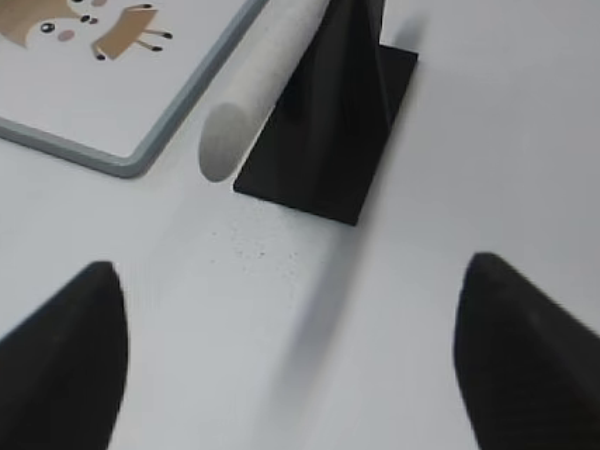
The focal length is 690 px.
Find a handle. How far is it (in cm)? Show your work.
Position in the image: (235, 121)
Edge pixels: (249, 58), (287, 80)
Span in the image = √((287 − 249)² + (80 − 58)²) = 44 px
Physical span ≈ 1.7 cm
Distance from the camera = focal length × physical span ÷ span in the image = 690 × 1.7 ÷ 44 = 26.7 cm
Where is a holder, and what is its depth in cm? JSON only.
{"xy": [314, 161], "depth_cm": 39.1}
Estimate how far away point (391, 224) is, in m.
0.404
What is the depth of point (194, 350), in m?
0.352
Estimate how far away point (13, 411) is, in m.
0.077
